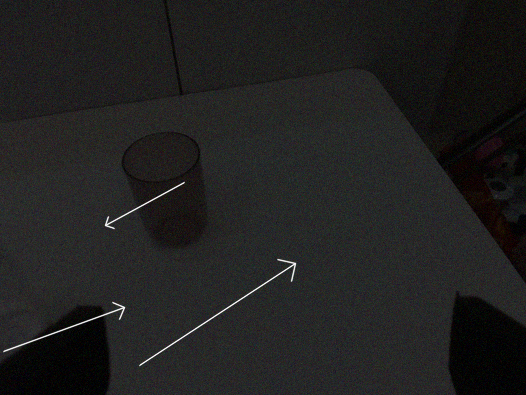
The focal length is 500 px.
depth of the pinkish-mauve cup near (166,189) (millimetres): 428
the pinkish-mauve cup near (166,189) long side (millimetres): 110
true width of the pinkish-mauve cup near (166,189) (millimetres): 63
